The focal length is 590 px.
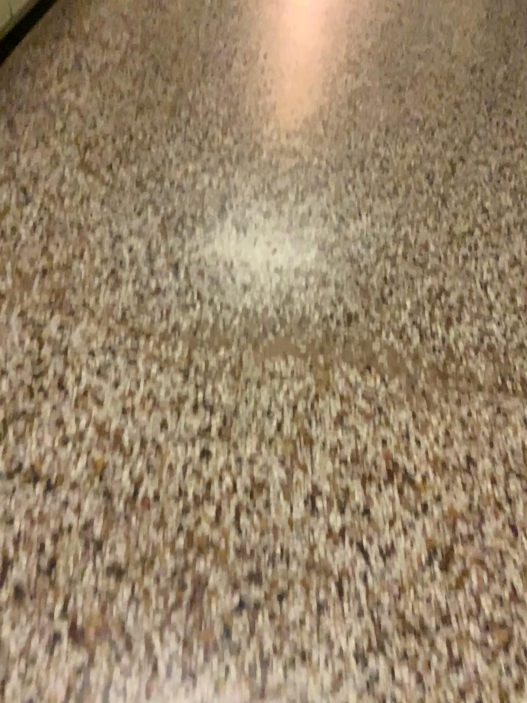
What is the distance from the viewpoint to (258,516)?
1.25 meters

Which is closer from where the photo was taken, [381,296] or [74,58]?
[381,296]

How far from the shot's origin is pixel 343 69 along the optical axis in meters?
2.77

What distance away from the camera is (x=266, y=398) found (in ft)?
4.77

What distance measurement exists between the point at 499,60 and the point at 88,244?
2.57 m

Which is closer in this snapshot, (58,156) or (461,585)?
(461,585)

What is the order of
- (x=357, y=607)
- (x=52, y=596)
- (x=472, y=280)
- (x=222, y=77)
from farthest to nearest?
(x=222, y=77) > (x=472, y=280) > (x=357, y=607) > (x=52, y=596)

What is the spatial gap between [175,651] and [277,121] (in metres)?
1.96

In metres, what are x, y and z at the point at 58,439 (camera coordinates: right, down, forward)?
(-0.45, 0.21, 1.29)

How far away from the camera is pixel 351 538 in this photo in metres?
1.25

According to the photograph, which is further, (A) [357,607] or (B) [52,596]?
(A) [357,607]

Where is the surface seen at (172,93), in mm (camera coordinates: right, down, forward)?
(-360, -1009, 2361)

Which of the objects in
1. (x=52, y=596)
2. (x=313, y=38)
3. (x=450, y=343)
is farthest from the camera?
(x=313, y=38)

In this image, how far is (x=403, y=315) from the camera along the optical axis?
1.73 meters

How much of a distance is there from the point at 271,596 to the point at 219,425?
1.31 feet

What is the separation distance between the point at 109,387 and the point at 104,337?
157 millimetres

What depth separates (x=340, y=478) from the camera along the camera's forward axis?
134 cm

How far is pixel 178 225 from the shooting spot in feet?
6.00

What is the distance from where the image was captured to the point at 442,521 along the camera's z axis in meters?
1.31

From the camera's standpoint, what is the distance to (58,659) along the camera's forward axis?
1020 millimetres

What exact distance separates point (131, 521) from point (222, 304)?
668mm

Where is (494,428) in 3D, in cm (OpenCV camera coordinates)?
(59, 22, 150)

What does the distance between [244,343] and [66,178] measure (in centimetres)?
86
